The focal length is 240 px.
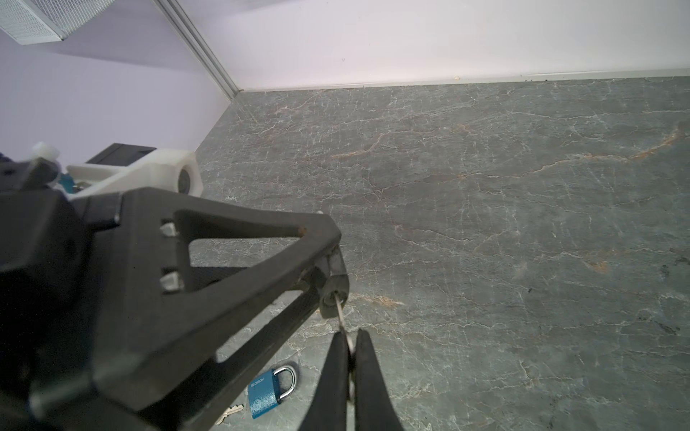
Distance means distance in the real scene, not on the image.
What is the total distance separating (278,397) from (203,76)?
75.6 centimetres

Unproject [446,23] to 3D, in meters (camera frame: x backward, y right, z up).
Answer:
(-0.433, 0.175, 0.310)

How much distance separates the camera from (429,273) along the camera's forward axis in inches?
12.48

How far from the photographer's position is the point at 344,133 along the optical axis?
49.7cm

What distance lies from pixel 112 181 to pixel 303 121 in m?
0.477

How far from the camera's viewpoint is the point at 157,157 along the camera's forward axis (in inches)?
5.52

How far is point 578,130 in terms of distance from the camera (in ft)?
1.161

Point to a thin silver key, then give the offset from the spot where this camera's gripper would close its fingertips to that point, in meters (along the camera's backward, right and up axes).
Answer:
[340, 310], offset (-0.021, -0.003, 0.005)

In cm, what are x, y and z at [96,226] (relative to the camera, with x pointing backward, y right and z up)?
(-7.7, -8.1, -0.6)

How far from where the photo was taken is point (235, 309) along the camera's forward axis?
0.236 ft

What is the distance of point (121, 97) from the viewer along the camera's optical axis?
1.735ft

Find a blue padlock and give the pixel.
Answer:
(267, 392)

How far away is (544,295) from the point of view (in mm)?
271

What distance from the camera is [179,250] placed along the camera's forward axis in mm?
80

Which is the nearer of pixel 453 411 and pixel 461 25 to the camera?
pixel 453 411

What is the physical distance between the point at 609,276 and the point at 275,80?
754 millimetres

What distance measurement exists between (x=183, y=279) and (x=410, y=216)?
324 mm

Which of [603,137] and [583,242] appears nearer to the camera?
[583,242]

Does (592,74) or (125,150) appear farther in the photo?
(592,74)
